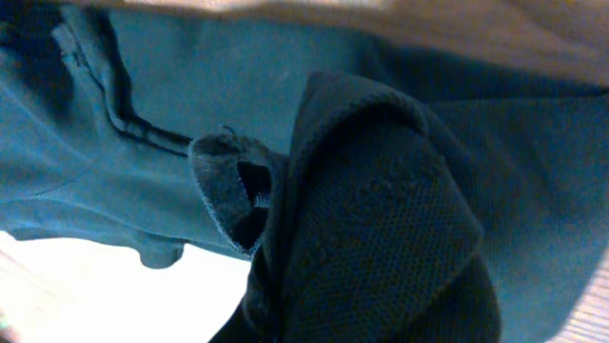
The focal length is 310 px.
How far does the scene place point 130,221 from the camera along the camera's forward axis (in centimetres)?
17.8

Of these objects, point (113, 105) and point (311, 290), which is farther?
point (113, 105)

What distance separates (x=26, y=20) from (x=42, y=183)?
0.285 feet

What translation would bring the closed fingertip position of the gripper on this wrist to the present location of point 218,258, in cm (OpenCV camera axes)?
(-5.5, 2.4, 11.1)

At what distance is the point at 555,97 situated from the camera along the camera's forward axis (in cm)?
12.7

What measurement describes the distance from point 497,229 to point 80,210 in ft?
0.753

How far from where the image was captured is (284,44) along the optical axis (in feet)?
0.463

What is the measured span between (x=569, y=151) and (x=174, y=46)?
0.182 m

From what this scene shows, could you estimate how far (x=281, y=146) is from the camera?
15.2cm

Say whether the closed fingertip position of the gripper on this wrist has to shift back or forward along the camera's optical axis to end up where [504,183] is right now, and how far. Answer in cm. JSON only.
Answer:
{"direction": "forward", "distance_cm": 3.2}

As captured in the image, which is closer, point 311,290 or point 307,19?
point 311,290

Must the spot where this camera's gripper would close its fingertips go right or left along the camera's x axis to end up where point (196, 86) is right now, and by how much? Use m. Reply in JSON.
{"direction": "left", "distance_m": 0.051}

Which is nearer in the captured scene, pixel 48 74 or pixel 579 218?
pixel 579 218

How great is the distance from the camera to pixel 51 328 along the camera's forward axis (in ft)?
0.950

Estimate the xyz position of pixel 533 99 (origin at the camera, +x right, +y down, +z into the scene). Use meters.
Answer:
(0.097, -0.029, 0.127)

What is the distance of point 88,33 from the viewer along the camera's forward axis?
150 millimetres

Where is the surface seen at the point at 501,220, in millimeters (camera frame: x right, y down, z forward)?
(83, 21, 126)

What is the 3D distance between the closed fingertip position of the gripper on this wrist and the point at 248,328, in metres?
0.039

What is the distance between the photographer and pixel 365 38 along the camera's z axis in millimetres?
136

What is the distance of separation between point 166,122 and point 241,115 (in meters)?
0.040

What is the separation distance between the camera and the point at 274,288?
0.232 ft

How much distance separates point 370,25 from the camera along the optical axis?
135mm

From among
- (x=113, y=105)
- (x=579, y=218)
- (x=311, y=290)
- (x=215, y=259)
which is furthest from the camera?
(x=215, y=259)

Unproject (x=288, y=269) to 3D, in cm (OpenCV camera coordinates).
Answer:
(-0.3, 2.1, 6.7)

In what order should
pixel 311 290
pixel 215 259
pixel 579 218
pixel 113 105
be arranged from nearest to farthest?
pixel 311 290 < pixel 579 218 < pixel 113 105 < pixel 215 259

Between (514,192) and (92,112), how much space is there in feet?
0.659

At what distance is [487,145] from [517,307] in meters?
0.085
